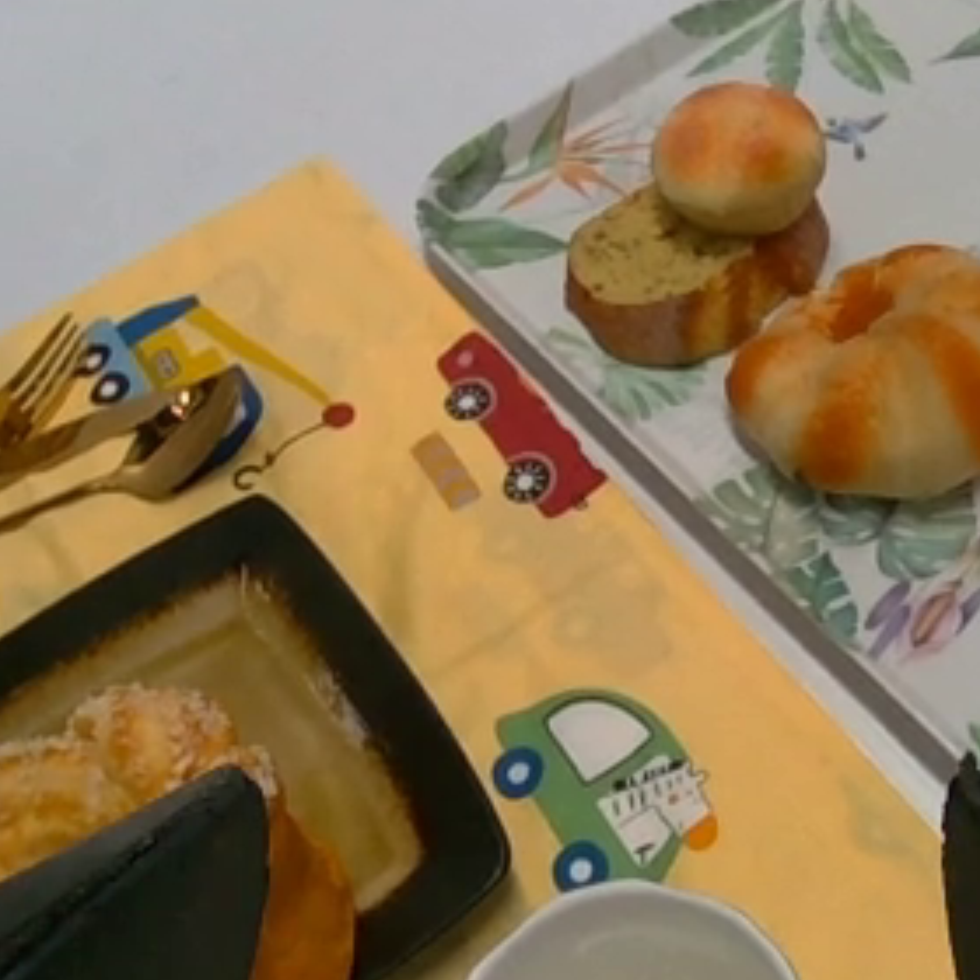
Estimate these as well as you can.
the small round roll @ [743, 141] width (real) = 65 mm.
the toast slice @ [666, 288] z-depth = 524 mm.
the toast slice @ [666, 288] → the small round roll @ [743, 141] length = 60 mm.
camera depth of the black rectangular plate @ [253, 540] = 502 mm.
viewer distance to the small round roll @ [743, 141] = 506 mm.
